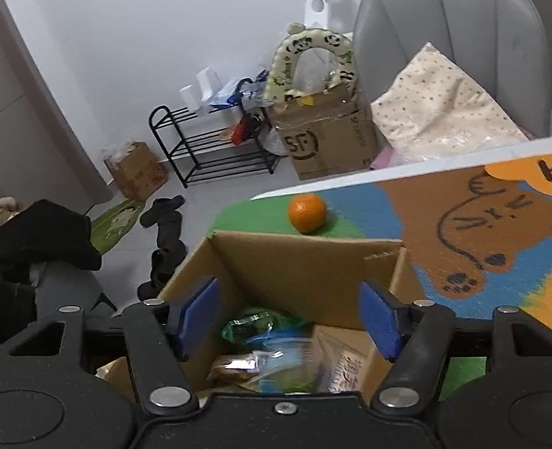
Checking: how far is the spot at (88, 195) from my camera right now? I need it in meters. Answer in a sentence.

Looking through the camera, the spot at (88, 195) is about 2.67 m away.

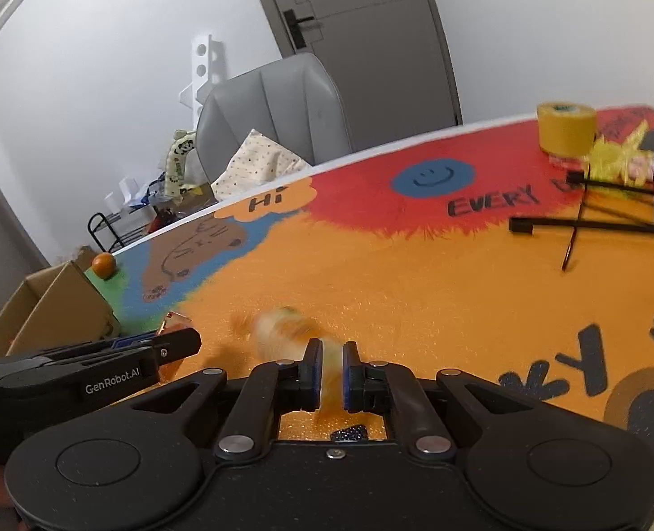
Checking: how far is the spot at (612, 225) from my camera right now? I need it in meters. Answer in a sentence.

Looking through the camera, the spot at (612, 225) is about 0.19 m away.

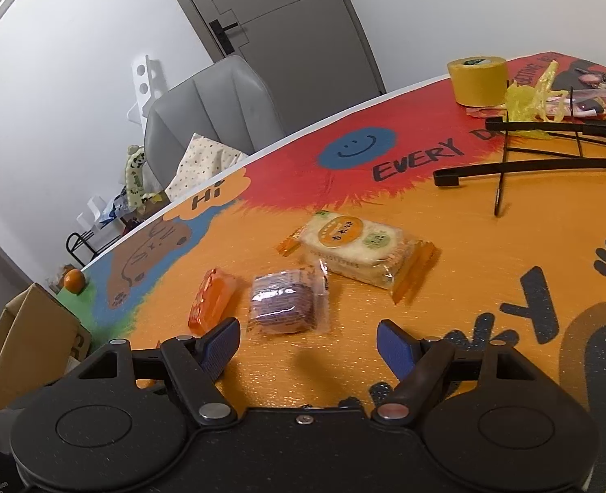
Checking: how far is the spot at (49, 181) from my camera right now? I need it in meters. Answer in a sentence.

Looking through the camera, the spot at (49, 181) is about 1.61 m away.

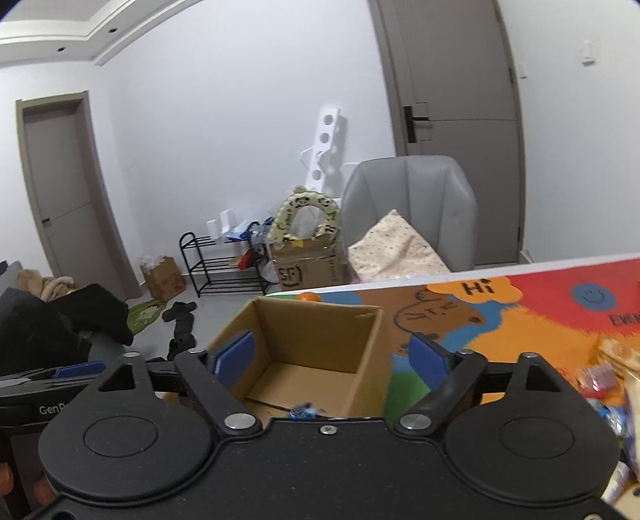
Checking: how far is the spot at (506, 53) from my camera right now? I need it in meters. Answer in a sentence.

Looking through the camera, the spot at (506, 53) is about 1.29 m away.

